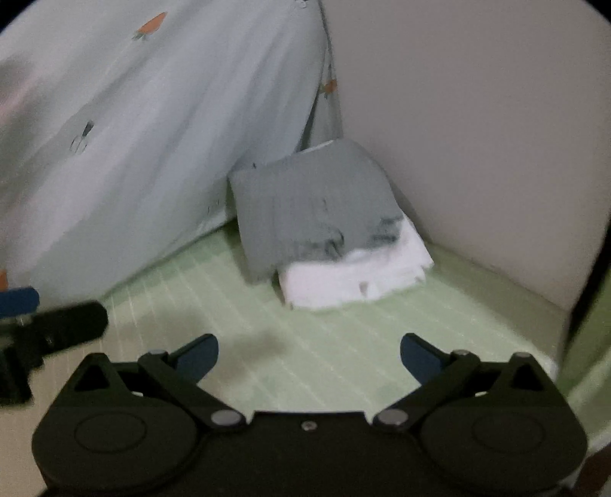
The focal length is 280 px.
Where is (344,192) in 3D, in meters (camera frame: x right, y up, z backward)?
(0.055, 0.122, -0.453)

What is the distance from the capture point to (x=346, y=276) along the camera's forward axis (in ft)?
1.300

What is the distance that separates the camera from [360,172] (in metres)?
0.475

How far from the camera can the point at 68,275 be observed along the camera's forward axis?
34.2 cm

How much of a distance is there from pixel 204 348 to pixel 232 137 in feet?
1.420

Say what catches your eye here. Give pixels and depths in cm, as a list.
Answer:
- green tabletop (328, 359): 33.8 cm

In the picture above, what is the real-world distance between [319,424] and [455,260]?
1.617ft

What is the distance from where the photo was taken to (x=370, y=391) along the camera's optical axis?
11.56 inches

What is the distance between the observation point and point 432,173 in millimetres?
429

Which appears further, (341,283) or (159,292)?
(159,292)

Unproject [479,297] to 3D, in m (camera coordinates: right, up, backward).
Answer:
(0.267, -0.048, -0.395)

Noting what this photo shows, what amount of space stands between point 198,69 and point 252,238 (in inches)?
11.58

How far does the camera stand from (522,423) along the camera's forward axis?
0.043 meters

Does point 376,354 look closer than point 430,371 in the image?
No

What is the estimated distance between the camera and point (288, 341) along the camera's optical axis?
36.8 cm

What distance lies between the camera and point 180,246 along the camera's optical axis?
53.6 centimetres

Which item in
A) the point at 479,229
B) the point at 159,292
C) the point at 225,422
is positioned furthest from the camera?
the point at 159,292

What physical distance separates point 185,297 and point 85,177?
0.269 meters
